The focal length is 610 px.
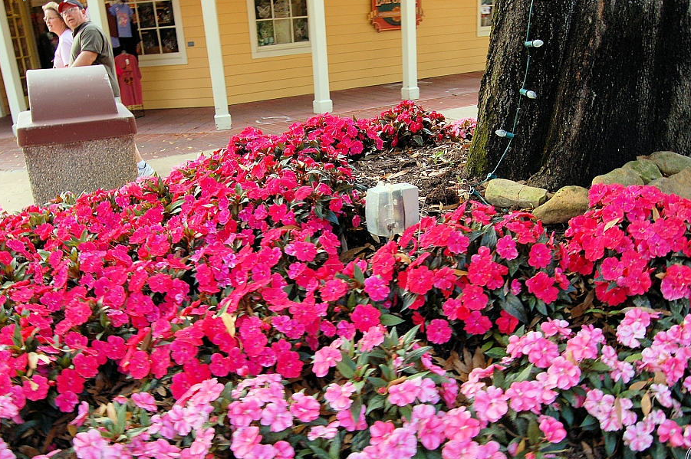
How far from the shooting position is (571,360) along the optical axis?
173cm

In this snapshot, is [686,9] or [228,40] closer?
[686,9]

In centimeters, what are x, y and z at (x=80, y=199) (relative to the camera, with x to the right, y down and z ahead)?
(-144, -16, 330)

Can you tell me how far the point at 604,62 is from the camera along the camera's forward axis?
9.04 feet

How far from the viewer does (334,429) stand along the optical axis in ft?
5.16

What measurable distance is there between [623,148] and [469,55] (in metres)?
11.0

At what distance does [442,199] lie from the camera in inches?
118

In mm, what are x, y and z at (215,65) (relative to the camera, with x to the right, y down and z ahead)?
(-1783, -2256, 8355)

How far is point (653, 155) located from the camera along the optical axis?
9.50 feet

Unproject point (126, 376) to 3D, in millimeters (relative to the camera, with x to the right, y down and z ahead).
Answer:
(-724, 486, 1994)

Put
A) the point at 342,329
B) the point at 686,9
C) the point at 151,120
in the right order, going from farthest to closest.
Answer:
the point at 151,120, the point at 686,9, the point at 342,329

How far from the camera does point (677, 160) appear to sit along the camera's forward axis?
2.87 metres

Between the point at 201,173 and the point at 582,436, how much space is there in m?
2.52

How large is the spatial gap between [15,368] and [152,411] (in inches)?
17.4

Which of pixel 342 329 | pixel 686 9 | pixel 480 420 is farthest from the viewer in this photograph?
pixel 686 9

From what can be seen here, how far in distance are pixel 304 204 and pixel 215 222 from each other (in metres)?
0.39

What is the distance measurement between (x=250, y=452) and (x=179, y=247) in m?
1.25

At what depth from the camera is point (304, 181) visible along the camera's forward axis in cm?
293

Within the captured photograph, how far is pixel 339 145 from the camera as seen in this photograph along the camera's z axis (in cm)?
397

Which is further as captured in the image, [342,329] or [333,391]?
[342,329]

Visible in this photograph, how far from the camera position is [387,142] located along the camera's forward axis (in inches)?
172

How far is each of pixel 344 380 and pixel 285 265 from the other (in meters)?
0.67

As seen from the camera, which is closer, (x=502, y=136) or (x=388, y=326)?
(x=388, y=326)
